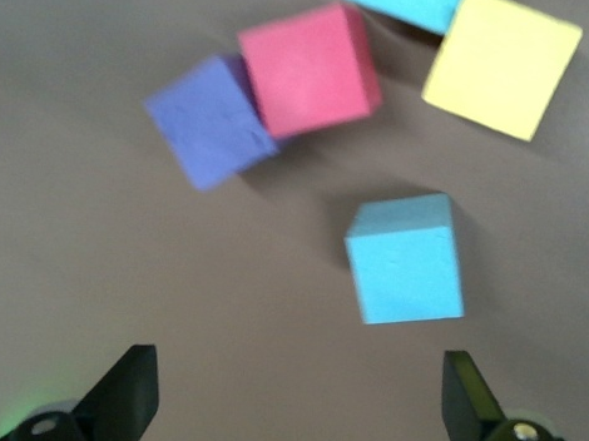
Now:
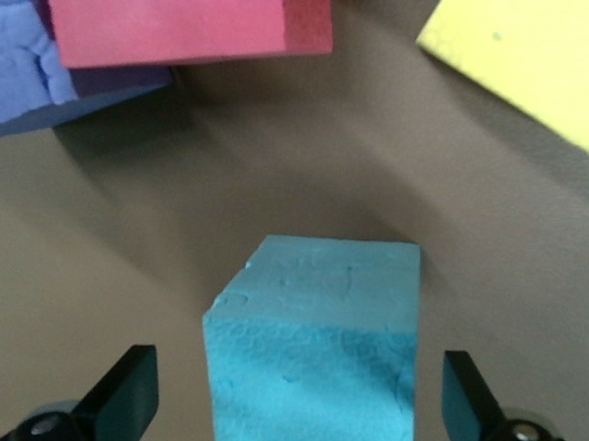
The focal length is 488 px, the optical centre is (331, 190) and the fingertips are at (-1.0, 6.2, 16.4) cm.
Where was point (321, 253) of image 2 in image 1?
[394, 206]
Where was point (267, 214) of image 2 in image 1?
[359, 195]
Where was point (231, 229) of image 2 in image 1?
[341, 204]
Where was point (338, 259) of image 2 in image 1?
[404, 206]
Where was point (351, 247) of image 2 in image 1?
[409, 200]
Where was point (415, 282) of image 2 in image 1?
[444, 207]
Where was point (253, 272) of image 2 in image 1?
[363, 219]
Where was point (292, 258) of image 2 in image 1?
[379, 210]
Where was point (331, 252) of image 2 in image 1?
[399, 204]
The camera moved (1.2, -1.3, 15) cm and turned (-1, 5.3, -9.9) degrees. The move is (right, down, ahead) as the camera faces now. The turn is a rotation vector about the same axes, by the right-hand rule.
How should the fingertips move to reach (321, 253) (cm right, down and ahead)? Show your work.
In image 1: (394, 206)
Lens distortion: small
Corrected for the turn = (394, 206) rotated by (1, -5.3, 9.9) degrees = (346, 204)
Shift in y = 204 - 253 = -49 px
Pixels from centre = 204 - 190 = 14 px
Depth = (focal length × move down - pixels from centre × move ahead) / shift = (488 × (-1.3) - 14 × 15) / (-49) = (-634.4 - 210) / (-49) = -844.4 / (-49) = 17.2 cm
Right of the camera = (x - centre x) × depth / focal length = (321 - 331) × 17.2 / 488 = -0.4 cm
Down from the camera = (y - centre y) × depth / focal length = (253 - 190) × 17.2 / 488 = 2.2 cm
From the fingertips = (right, down, depth) - fingertips = (-0.4, 2.2, 17.2) - (-1.0, 6.2, 16.4) = (0.6, -4.0, 0.8) cm
Between the fingers? no
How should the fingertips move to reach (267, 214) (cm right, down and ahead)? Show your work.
In image 1: (359, 195)
Lens distortion: small
Corrected for the turn = (359, 195) rotated by (1, -5.3, 9.9) degrees = (314, 187)
Shift in x = 314 - 267 = 47 px
Pixels from centre = 314 - 331 = -17 px
Depth = (focal length × move right - pixels from centre × move ahead) / shift = (488 × 1.2 - (-17) × 15) / 47 = (585.6 - (-255)) / 47 = 840.6 / 47 = 17.9 cm
Right of the camera = (x - centre x) × depth / focal length = (267 - 331) × 17.9 / 488 = -2.3 cm
Down from the camera = (y - centre y) × depth / focal length = (214 - 190) × 17.9 / 488 = 0.9 cm
From the fingertips = (right, down, depth) - fingertips = (-2.3, 0.9, 17.9) - (-1.0, 6.2, 16.4) = (-1.3, -5.3, 1.5) cm
Between the fingers? no
